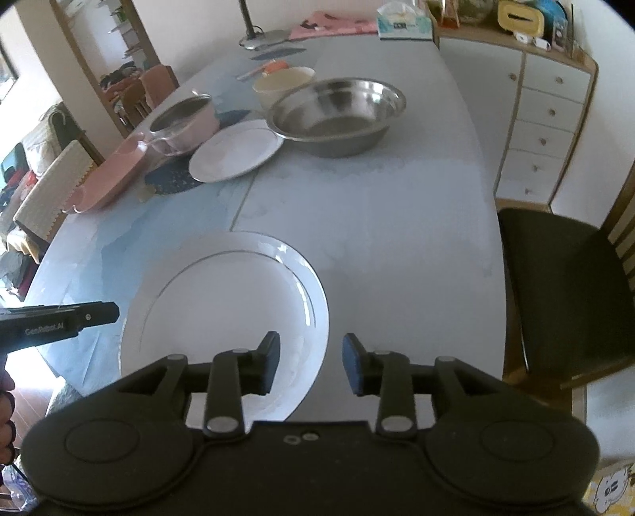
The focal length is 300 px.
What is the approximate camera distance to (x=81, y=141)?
1502mm

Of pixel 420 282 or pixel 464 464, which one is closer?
pixel 464 464

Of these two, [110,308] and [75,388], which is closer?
[110,308]

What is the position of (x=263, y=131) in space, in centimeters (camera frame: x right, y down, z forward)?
(-8.0, -22.8, 44.5)

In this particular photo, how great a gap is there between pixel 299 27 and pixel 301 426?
48.37 inches

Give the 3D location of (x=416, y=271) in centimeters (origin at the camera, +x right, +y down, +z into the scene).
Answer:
(9.7, 0.1, 26.5)

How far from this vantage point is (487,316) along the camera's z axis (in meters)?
0.226

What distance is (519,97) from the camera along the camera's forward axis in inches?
27.08

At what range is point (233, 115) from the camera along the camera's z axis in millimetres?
523

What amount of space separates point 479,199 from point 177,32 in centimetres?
153.0

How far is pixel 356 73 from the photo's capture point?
53.6cm

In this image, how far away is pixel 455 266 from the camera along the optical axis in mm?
259

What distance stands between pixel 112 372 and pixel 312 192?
32.0 centimetres

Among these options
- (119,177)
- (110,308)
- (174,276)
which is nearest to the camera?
(110,308)

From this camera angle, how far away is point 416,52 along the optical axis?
1.890 ft

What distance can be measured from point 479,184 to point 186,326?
0.363 m

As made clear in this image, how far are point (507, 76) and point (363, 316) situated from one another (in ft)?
3.188

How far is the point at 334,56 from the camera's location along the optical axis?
62.7 centimetres

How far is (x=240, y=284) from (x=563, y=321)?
2.156ft

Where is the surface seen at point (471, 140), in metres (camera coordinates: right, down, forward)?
(0.228, -0.186, 0.350)

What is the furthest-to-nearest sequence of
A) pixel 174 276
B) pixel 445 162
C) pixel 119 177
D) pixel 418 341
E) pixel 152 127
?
1. pixel 119 177
2. pixel 152 127
3. pixel 445 162
4. pixel 174 276
5. pixel 418 341

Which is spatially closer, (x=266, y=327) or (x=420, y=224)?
(x=266, y=327)

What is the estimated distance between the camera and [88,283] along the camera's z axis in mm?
355
